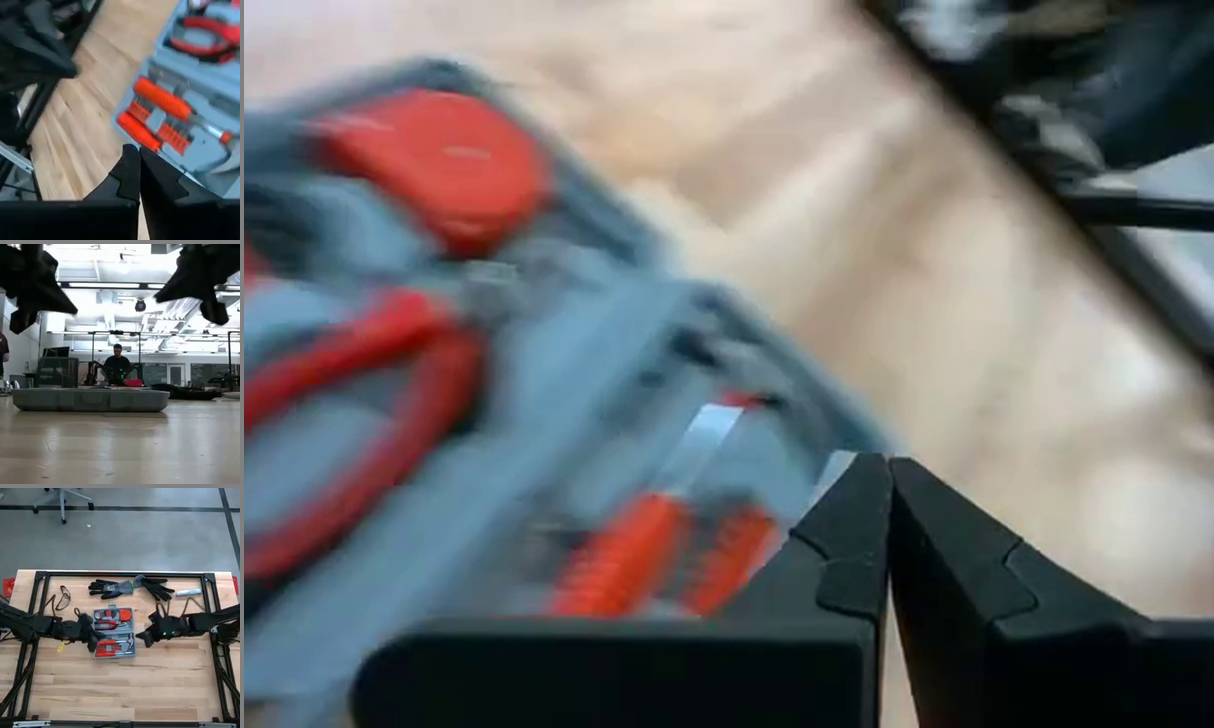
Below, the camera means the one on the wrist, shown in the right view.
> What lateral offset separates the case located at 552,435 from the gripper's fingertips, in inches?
3.9 in to the left
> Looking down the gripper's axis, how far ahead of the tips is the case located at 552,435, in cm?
roughly 10.1 cm
